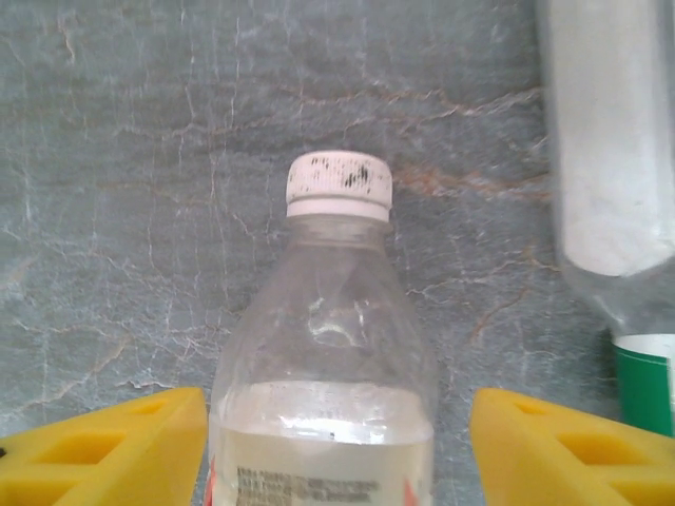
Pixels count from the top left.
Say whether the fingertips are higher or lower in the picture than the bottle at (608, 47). lower
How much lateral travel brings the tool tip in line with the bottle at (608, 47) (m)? 0.106 metres right
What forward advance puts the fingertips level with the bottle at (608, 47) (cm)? 11.4 centimetres
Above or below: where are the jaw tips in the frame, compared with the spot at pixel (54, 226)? below
